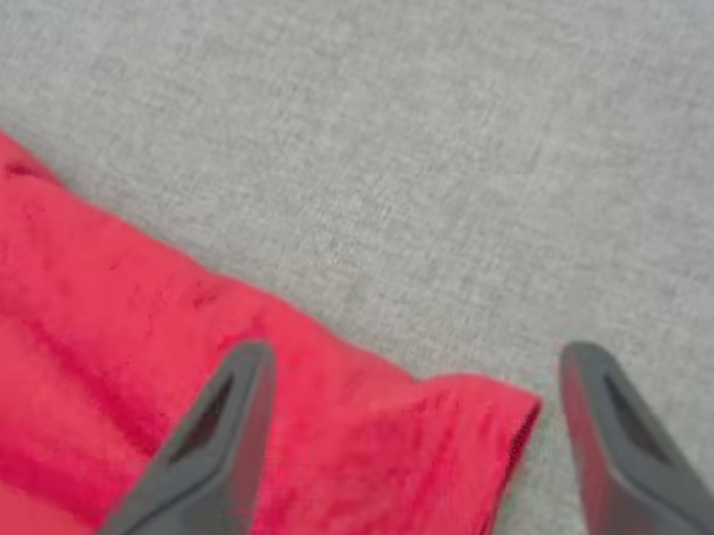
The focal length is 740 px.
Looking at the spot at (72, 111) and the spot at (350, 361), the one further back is the spot at (72, 111).
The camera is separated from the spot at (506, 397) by 0.17 meters.
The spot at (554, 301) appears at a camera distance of 0.19 meters.
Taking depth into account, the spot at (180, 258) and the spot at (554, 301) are 0.10 meters apart.
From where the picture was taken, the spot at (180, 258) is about 0.19 meters away.
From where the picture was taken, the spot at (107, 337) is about 0.19 meters away.
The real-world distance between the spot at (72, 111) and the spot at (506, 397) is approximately 0.16 meters.
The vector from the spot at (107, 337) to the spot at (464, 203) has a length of 0.10 meters.
